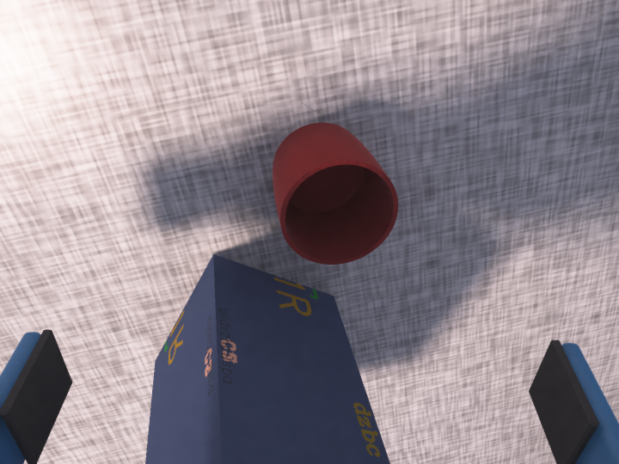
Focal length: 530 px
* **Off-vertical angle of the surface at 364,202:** 3°
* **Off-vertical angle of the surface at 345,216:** 4°
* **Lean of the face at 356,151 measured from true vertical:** 1°
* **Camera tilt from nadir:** 34°
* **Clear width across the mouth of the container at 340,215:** 2.9 cm
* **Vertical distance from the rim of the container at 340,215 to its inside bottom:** 2.5 cm
